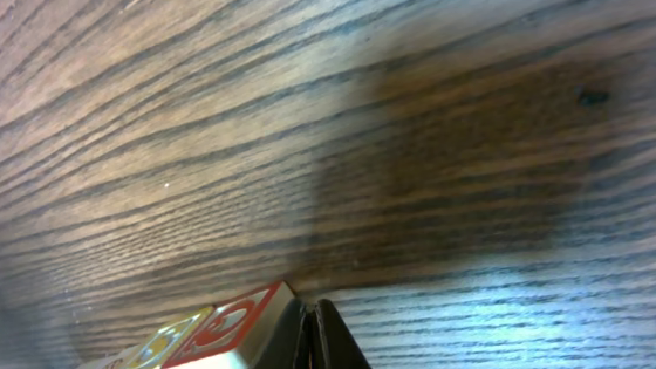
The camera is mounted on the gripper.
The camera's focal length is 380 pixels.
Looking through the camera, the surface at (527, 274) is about 89 mm away.
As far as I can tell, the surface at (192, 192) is 111 mm from the camera.
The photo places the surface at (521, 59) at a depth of 76 mm.
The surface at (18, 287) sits 158 mm from the camera.
